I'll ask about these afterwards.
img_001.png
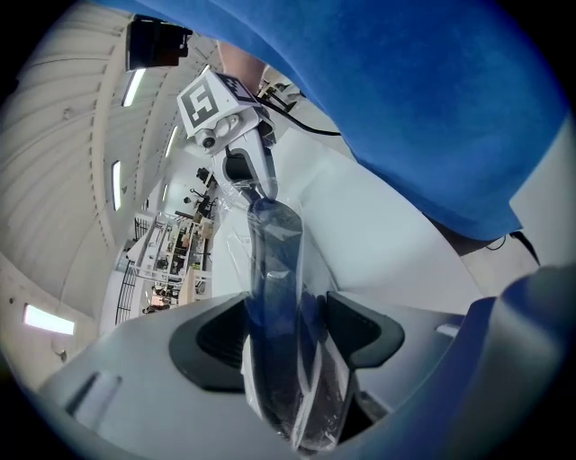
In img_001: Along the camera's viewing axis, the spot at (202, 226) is 4.01 metres out.
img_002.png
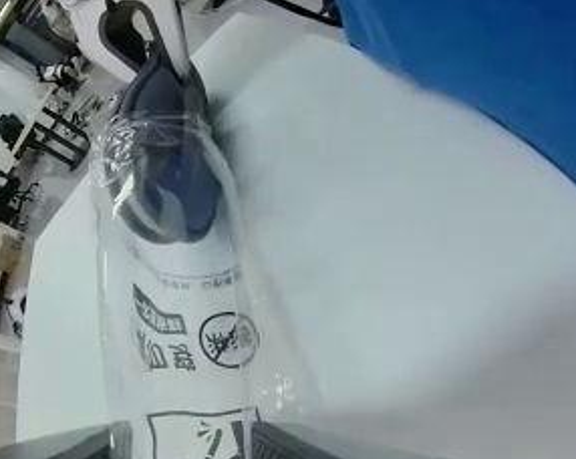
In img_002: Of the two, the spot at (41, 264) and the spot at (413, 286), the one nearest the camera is the spot at (413, 286).
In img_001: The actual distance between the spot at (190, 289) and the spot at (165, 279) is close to 3.16 metres.
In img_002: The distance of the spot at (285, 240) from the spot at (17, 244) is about 4.66 metres.
